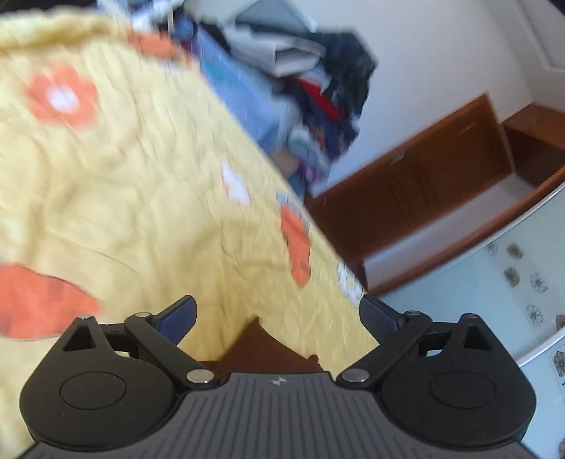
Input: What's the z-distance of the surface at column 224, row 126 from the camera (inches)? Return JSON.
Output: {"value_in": 17.2}
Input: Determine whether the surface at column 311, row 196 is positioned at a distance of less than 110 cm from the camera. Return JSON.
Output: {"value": false}
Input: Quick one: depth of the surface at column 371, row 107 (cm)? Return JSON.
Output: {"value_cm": 193.2}
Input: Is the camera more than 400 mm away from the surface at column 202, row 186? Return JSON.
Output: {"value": false}
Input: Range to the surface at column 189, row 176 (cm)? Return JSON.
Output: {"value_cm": 28.9}
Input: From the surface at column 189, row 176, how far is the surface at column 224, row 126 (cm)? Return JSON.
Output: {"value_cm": 19.3}
